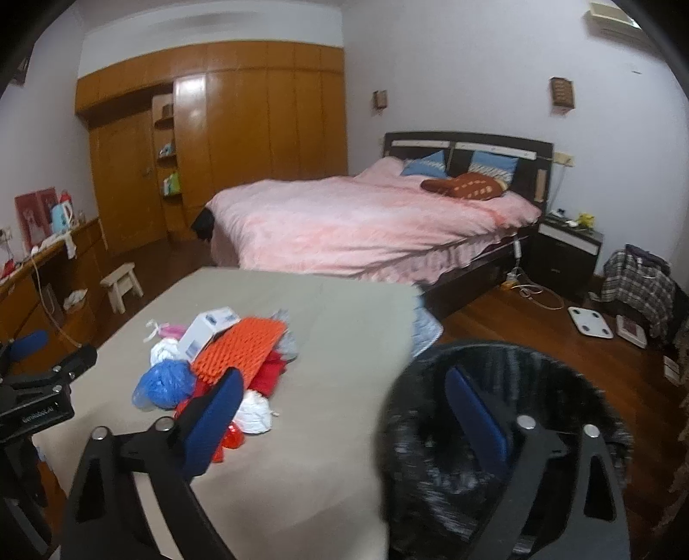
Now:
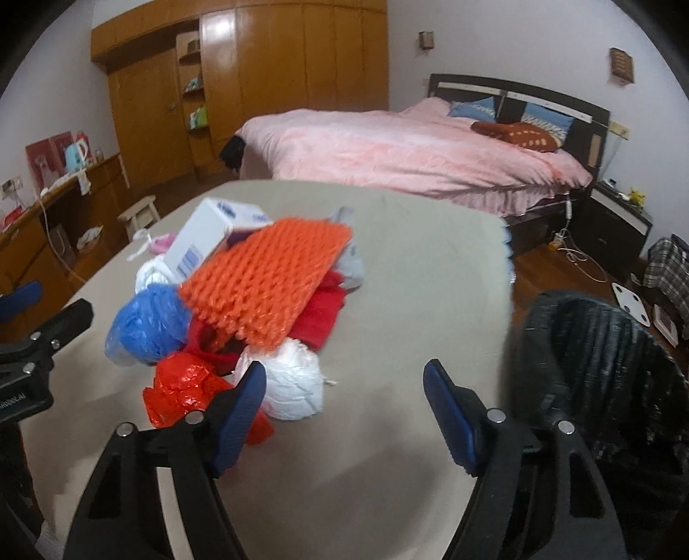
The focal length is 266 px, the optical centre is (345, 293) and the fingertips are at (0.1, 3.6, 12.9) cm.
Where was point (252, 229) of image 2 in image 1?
[226, 328]
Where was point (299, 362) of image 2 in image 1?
[256, 402]
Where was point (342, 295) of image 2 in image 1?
[283, 364]
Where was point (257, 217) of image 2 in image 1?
[229, 317]
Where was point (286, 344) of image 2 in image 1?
[248, 393]
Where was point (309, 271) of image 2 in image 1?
[259, 353]
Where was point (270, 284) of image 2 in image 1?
[238, 362]
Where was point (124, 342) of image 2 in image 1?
[150, 395]
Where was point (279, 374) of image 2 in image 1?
[244, 407]
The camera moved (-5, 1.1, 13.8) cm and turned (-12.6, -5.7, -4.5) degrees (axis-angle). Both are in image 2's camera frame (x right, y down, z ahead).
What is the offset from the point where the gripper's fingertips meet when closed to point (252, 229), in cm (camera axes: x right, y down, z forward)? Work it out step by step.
Match in image 1: (226, 328)
Lens distortion: too large to triangulate
Estimated depth ≈ 17.9 cm
Right of the camera ≈ -6.7 cm
Down from the camera ≈ -4.6 cm
From the fingertips = (right, down, depth) − fingertips = (-6.7, -4.6, 17.9) − (0.1, 3.6, 12.9) = (-6.8, -8.2, 5.0) cm
Would the fingertips close on that exact spot? no
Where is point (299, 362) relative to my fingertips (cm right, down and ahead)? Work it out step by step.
Match in image 1: (256, 402)
Lens distortion: too large to triangulate
Estimated depth ≈ 14.4 cm
Right of the camera ≈ -2.6 cm
Down from the camera ≈ 3.9 cm
From the fingertips = (right, down, depth) − fingertips = (-2.6, 3.9, 14.4) − (0.1, 3.6, 12.9) = (-2.7, 0.3, 1.5) cm
Would the fingertips close on that exact spot? maybe
